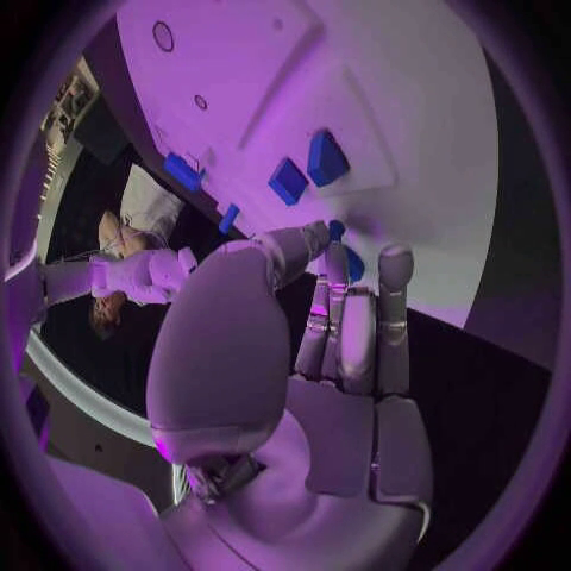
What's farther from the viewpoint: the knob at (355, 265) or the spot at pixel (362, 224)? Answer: The knob at (355, 265).
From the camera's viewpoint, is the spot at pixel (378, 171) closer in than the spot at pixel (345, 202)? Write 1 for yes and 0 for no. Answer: 1
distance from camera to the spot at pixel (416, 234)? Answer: 0.087 metres.
